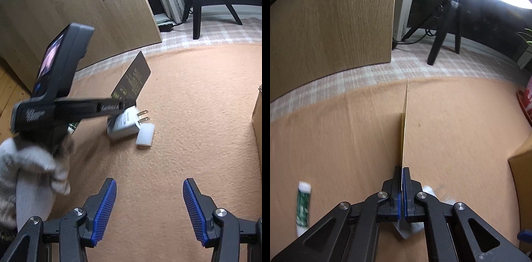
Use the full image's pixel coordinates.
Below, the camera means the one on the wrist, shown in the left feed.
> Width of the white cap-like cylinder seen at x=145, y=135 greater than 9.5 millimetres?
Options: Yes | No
Yes
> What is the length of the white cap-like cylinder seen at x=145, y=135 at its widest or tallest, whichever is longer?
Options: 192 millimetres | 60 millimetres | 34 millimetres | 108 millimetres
34 millimetres
